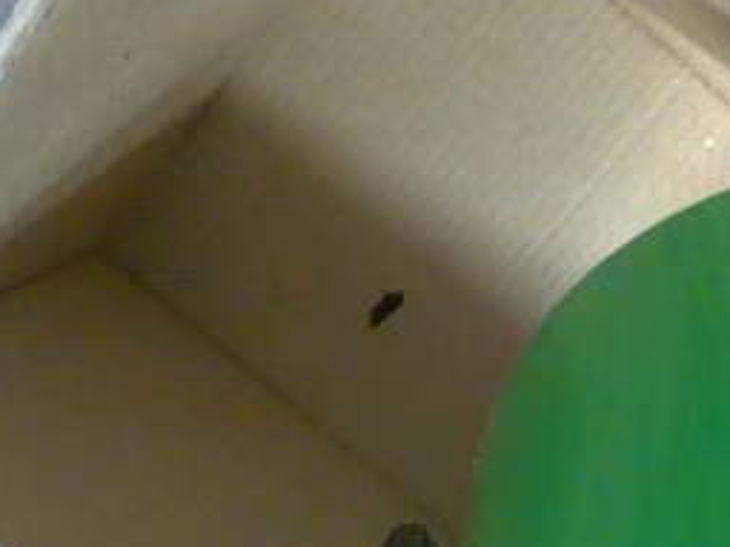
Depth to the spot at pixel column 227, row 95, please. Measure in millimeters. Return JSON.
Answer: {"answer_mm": 233}
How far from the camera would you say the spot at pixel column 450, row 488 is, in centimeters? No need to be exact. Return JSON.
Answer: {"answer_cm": 25}
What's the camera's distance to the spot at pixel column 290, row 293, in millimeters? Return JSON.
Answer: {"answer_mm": 243}
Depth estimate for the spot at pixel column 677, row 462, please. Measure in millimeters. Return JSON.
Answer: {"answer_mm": 62}
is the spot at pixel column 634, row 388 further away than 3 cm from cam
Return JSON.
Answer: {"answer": true}
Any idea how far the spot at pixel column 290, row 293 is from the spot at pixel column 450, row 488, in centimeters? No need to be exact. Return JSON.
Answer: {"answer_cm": 7}
